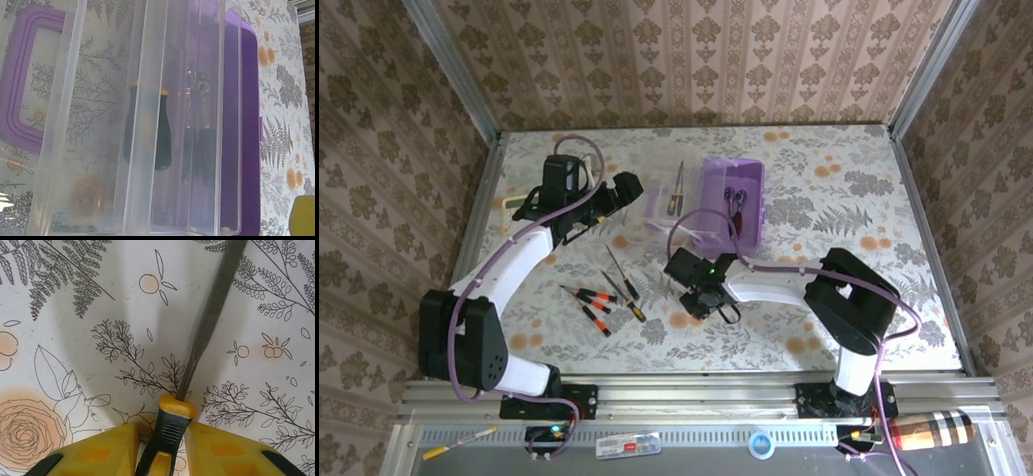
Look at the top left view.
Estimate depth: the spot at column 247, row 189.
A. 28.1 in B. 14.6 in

B.

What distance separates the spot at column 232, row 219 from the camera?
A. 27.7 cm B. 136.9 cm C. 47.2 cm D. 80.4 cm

A.

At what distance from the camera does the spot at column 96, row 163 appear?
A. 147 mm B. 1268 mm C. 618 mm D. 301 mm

D.

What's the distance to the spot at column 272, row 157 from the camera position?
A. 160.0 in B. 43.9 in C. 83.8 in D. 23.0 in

D.

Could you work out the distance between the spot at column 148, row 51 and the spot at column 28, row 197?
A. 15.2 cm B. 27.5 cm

A.

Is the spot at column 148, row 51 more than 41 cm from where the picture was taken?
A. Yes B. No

B.

